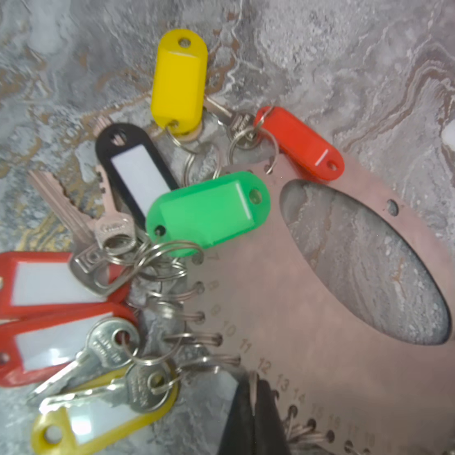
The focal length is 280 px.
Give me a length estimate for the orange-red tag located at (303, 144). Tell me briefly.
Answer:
0.045 metres.
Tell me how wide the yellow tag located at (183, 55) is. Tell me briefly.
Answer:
Close to 0.021 metres.
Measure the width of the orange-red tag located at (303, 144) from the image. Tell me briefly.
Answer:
Around 0.017 metres across.
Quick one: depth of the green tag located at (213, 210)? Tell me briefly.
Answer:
I'd estimate 0.100 metres.
